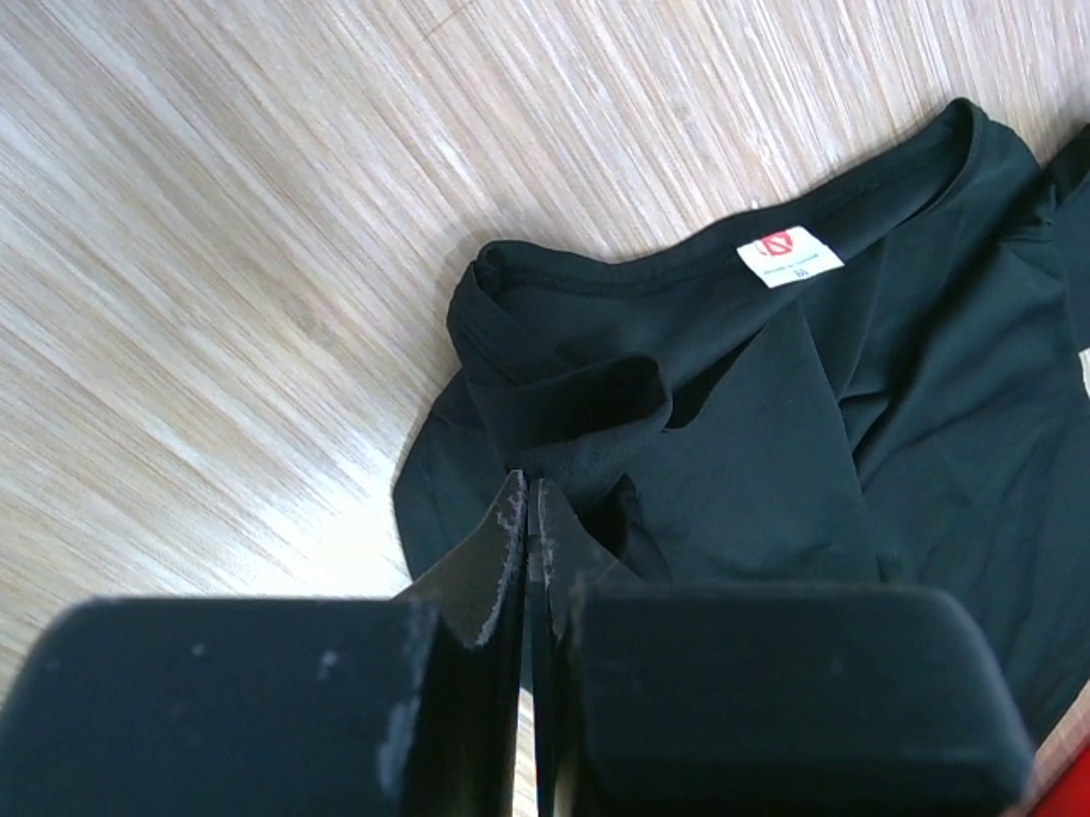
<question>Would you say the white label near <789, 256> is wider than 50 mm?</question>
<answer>no</answer>
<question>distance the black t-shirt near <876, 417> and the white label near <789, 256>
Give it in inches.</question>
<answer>3.8 in</answer>
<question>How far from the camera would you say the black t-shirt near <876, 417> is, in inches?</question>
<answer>11.3 in</answer>
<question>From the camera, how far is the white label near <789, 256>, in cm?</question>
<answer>23.2 cm</answer>
